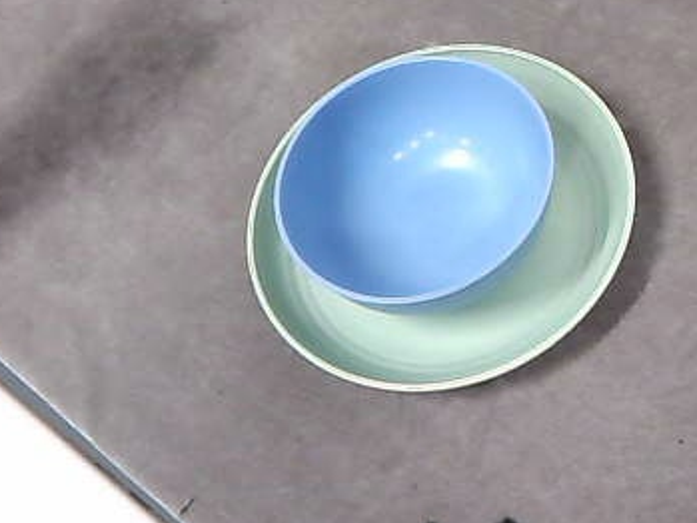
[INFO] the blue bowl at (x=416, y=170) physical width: 131 mm
